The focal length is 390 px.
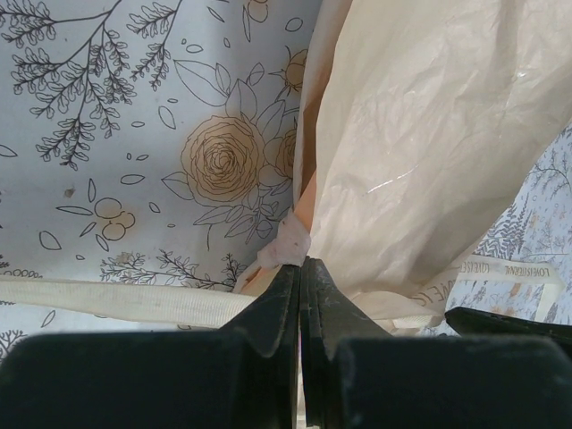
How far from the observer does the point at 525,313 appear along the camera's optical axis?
45.2 centimetres

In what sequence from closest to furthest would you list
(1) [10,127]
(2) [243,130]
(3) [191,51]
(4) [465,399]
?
(4) [465,399] < (1) [10,127] < (3) [191,51] < (2) [243,130]

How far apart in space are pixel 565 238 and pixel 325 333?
517 millimetres

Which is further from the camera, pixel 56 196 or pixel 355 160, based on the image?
pixel 355 160

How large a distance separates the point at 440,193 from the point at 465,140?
27 mm

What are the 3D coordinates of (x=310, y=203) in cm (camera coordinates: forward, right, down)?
(15.2, 1.0, -0.4)

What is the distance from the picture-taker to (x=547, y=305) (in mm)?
486

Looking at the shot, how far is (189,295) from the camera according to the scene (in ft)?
0.552

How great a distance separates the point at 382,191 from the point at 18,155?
0.141m

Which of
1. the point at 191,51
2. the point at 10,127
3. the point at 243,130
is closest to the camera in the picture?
the point at 10,127

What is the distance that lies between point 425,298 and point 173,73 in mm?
157

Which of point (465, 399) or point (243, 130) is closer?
point (465, 399)

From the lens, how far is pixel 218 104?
6.48 inches

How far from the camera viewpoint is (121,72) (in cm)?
14.1

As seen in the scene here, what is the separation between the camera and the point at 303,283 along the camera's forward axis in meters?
0.111

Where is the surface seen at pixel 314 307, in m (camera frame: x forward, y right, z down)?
(0.091, 0.007, 0.022)

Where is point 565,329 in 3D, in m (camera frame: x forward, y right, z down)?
(0.172, 0.133, 0.055)

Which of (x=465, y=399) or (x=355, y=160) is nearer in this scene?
(x=465, y=399)

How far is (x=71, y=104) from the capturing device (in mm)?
136

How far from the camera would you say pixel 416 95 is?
0.552ft

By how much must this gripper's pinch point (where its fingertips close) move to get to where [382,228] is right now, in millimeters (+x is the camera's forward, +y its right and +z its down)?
(33, 39, -14)

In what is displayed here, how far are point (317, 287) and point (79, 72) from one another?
108mm

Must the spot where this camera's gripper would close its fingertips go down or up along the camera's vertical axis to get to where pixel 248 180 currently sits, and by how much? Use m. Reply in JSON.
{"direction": "up", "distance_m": 0.037}

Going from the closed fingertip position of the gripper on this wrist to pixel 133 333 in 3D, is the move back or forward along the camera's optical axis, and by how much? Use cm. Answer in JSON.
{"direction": "back", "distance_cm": 11.4}

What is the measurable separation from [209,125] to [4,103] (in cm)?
6.9

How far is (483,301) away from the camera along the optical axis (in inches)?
14.69

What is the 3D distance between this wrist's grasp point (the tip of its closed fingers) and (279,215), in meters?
0.055
